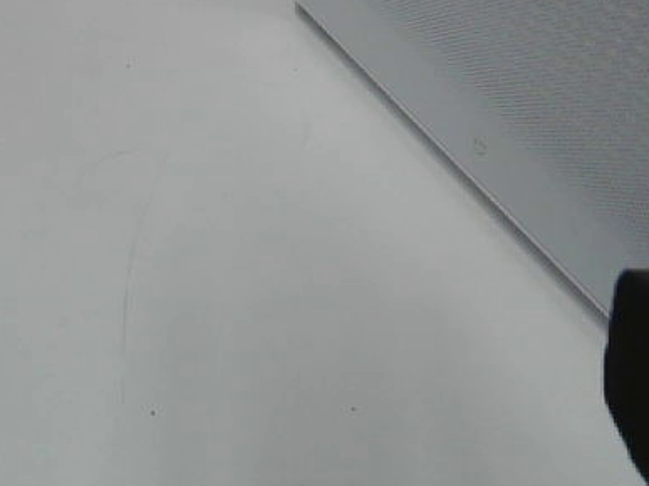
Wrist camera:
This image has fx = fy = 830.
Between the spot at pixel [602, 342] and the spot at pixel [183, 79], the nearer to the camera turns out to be the spot at pixel [602, 342].
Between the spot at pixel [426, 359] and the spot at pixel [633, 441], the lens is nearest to the spot at pixel [633, 441].
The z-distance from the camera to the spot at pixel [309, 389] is 39.6 centimetres.
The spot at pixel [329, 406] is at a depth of 39.3 centimetres.
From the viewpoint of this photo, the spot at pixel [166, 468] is 37.2 centimetres away.
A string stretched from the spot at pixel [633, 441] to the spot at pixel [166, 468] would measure 28.2 centimetres.
